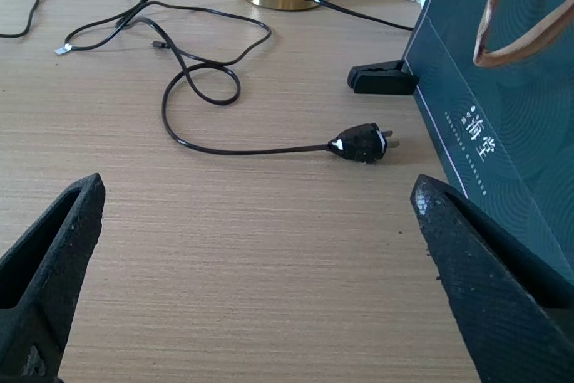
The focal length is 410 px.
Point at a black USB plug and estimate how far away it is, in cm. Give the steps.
Pixel: (360, 145)
Opposite edges: (353, 126), (371, 162)
Apparent size = sqrt((371 - 353)**2 + (162 - 126)**2) = 40 px
Actual size ~ 3.5 cm
Distance from the camera = focal length * actual size / apparent size = 410 * 3.5 / 40 = 35.9 cm
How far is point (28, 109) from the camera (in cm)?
38.7
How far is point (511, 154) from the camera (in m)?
0.273
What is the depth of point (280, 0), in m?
0.512
